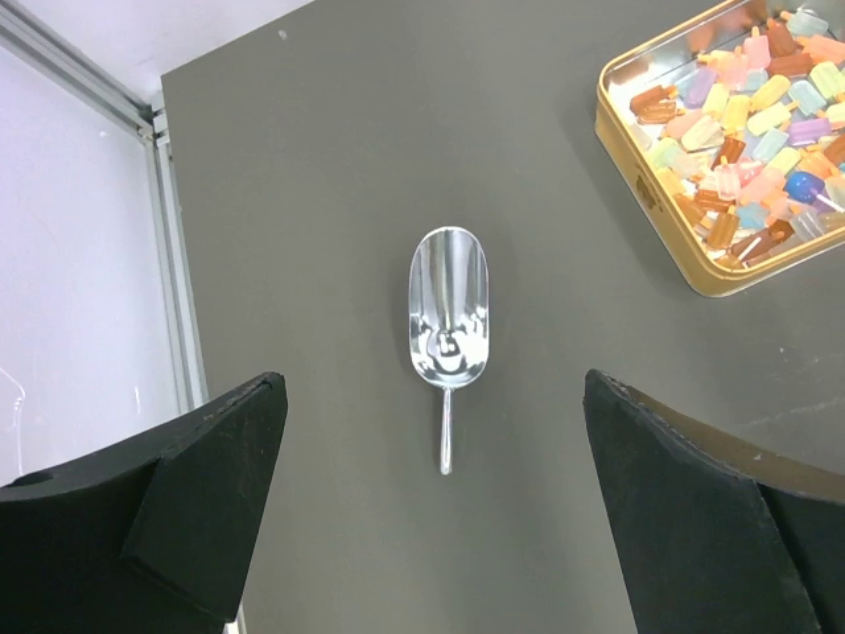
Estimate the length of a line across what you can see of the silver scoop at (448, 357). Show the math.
Actual size ≈ 18.2 cm
Edge pixels: (448, 227), (448, 473)
Apparent size = 473 - 227 = 246 px
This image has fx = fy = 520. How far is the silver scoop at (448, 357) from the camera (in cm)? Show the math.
Depth = focal length * actual size / apparent size = 520 * 18.2 / 246 = 38.5 cm
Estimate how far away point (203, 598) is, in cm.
9.8
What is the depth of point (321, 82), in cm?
50.7
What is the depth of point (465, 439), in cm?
39.6
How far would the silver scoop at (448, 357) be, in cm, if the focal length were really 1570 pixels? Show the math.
Depth = focal length * actual size / apparent size = 1570 * 18.2 / 246 = 116.2 cm
